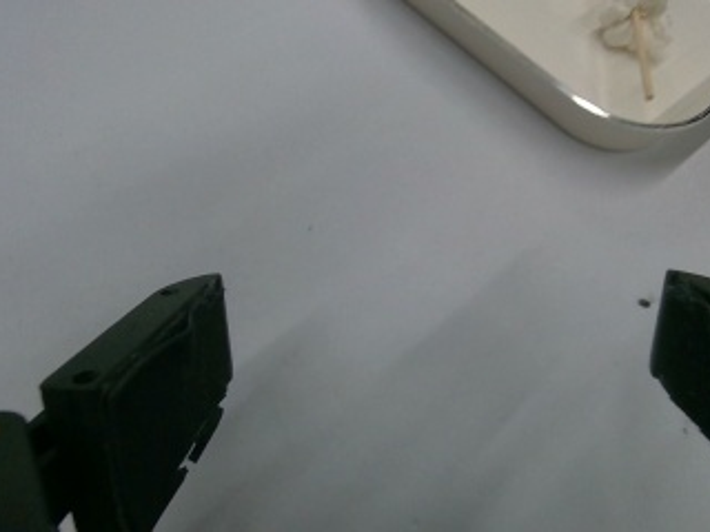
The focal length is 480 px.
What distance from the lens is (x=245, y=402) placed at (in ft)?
0.38

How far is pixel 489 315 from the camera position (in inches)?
5.03

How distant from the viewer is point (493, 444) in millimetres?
113

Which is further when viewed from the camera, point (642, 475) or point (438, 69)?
point (438, 69)

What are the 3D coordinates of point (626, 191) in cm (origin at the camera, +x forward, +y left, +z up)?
(14.8, -8.7, 2.4)

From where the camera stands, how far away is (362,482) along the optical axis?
0.11 meters

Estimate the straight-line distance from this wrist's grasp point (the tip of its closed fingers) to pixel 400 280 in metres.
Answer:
0.02

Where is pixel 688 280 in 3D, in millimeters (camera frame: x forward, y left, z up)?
(79, -58, -2)

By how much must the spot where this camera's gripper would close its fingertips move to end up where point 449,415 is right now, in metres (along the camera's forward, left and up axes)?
(0.003, -0.005, -0.029)

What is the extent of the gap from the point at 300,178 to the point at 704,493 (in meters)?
0.13

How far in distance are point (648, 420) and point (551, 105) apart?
97 mm

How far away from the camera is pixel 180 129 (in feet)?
0.51

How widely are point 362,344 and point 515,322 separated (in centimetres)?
4.2

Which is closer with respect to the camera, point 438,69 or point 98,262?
point 98,262

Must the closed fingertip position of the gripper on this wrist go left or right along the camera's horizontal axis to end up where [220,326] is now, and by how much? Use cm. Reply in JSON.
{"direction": "left", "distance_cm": 4.2}

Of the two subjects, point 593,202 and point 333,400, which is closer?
point 333,400

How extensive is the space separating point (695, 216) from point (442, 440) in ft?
0.36

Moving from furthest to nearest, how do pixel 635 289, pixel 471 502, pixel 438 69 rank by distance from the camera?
pixel 438 69
pixel 635 289
pixel 471 502

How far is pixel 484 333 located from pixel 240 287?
66 millimetres

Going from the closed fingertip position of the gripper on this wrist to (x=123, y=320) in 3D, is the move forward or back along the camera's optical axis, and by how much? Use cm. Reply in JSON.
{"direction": "back", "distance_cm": 3.9}

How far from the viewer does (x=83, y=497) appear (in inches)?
2.42

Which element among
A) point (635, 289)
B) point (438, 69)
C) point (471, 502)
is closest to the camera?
point (471, 502)

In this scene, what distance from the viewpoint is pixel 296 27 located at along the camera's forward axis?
0.18m

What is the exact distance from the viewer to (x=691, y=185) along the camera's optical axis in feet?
0.49

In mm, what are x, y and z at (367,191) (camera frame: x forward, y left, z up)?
(145, -4, 22)

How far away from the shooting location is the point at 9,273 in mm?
130

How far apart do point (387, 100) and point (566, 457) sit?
0.396 feet
